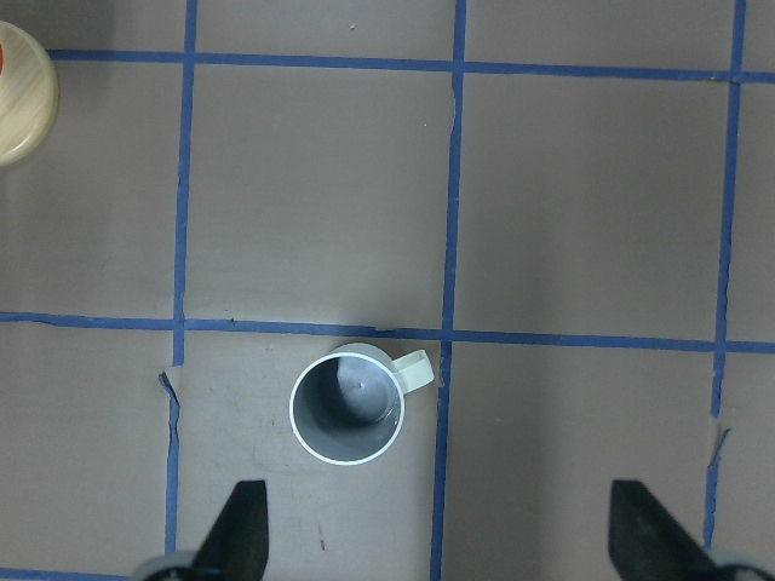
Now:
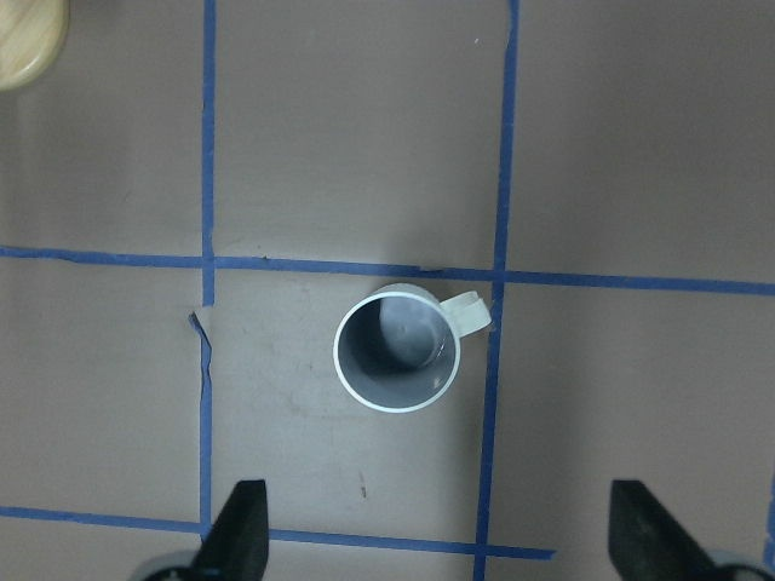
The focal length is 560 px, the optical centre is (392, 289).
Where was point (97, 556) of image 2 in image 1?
out of view
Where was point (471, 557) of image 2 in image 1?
out of view
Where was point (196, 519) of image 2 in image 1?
hidden
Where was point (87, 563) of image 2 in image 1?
out of view
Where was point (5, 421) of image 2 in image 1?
out of view
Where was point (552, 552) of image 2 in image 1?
out of view
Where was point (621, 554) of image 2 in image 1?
on the gripper
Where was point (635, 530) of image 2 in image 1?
on the gripper
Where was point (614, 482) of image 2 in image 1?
on the gripper
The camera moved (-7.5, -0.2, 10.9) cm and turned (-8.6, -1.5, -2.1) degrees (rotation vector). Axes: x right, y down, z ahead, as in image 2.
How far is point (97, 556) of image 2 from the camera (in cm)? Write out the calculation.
In image 1: out of view, so can't triangulate
Depth by eye ≈ 45.3 cm
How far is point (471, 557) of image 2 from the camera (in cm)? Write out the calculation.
In image 1: out of view, so can't triangulate
Depth by eye ≈ 43.6 cm
